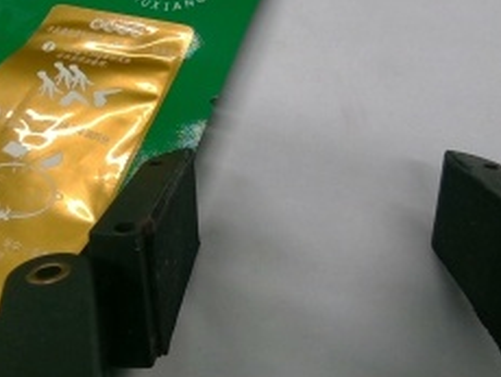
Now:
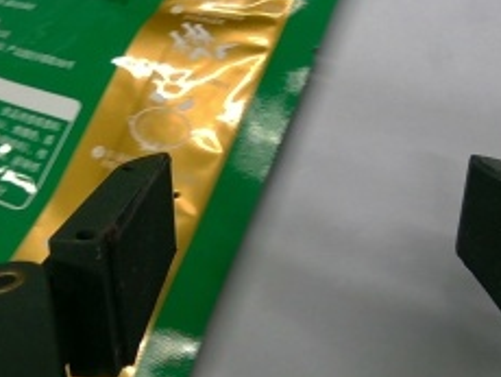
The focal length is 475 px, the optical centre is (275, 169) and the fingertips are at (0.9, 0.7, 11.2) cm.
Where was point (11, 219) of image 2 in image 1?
out of view
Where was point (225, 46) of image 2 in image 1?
[106, 92]
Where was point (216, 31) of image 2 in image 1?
[96, 74]
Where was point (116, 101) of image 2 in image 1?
out of view
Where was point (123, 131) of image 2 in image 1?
out of view
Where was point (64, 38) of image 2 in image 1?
out of view
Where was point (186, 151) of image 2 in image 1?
[48, 219]
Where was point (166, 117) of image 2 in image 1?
[24, 175]
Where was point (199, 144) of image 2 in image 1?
[66, 211]
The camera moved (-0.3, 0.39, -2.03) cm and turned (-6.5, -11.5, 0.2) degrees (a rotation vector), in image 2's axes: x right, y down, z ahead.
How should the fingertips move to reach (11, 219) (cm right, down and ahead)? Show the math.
Same point in image 1: out of view, so can't triangulate
Estimated depth ≈ 12.8 cm
Right of the camera = (x - centre x) * depth / focal length = (11 - 275) * 12.8 / 475 = -7.1 cm
Down from the camera = (y - centre y) * depth / focal length = (219 - 169) * 12.8 / 475 = 1.3 cm
Offset = (right, down, depth) - fingertips = (-7.1, 1.3, 12.8) - (0.9, 0.7, 11.2) = (-8.0, 0.6, 1.6) cm
Between the fingers? no
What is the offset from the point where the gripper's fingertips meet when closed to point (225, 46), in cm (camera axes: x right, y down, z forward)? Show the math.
Same point in image 1: (106, 92)
Lens distortion: small
Without the rotation = (106, 92) rotated by (6.5, 11.5, -0.2) degrees = (205, 41)
Shift in x = 205 - 225 = -20 px
Pixels from centre = 205 - 275 = -70 px
Depth = (focal length * move right - pixels from centre * move ahead) / shift = (475 * (-0.3) - (-70) * (-2.03)) / (-20) = (-142.5 - 142.1) / (-20) = -284.6 / (-20) = 14.2 cm
Right of the camera = (x - centre x) * depth / focal length = (225 - 275) * 14.2 / 475 = -1.5 cm
Down from the camera = (y - centre y) * depth / focal length = (46 - 169) * 14.2 / 475 = -3.7 cm
Offset = (right, down, depth) - fingertips = (-1.5, -3.7, 14.2) - (0.9, 0.7, 11.2) = (-2.4, -4.4, 3.0) cm
Between the fingers? no
